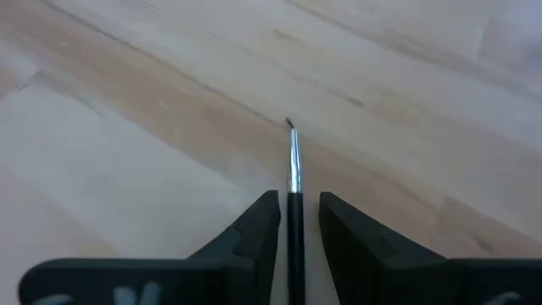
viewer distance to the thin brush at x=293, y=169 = 10.6 centimetres
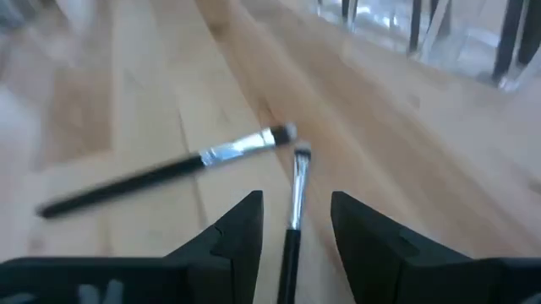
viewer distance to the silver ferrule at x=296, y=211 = 13.0 centimetres
